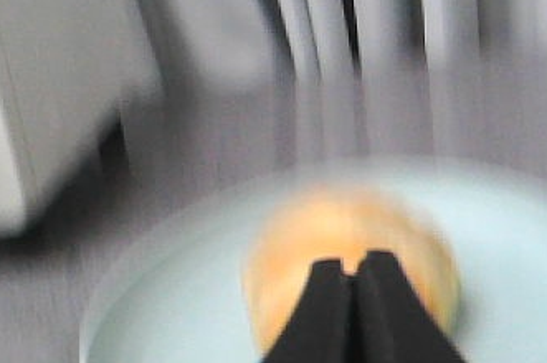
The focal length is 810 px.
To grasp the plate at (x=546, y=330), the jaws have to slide right.
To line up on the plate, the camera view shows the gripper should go down.
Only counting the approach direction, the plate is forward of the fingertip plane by 150 mm.
